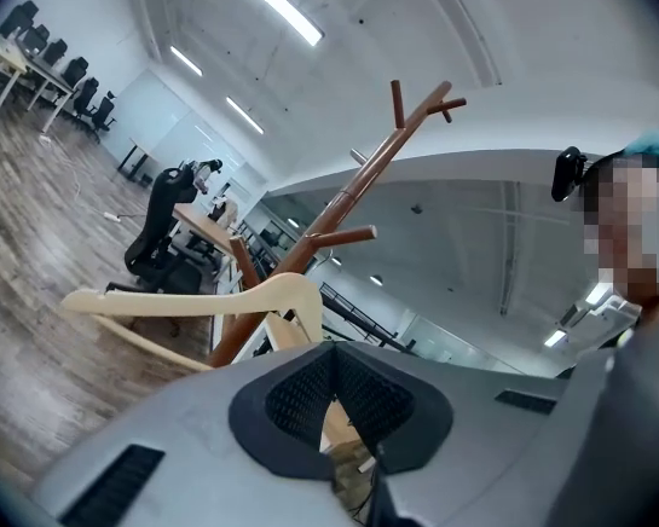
In this picture, how far from the camera is the rack at [357, 180]?
A. 0.9 feet
B. 0.5 feet
Answer: A
In this picture, how far from the camera is the surface at [271, 111]?
A. 11.8 feet
B. 23.6 feet
C. 46.9 feet
Answer: A
In this picture, how far from the camera is the surface at [225, 201]?
A. 1.8 feet
B. 3.1 feet
C. 8.9 feet
D. 5.3 feet
Answer: C
In this picture, how far from the camera is the surface at [352, 85]?
A. 11.4 feet
B. 3.6 feet
C. 6.4 feet
Answer: C
In this picture, how far from the camera is the surface at [293, 140]?
A. 13.2 feet
B. 25.5 feet
C. 3.6 feet
D. 6.9 feet
Answer: A
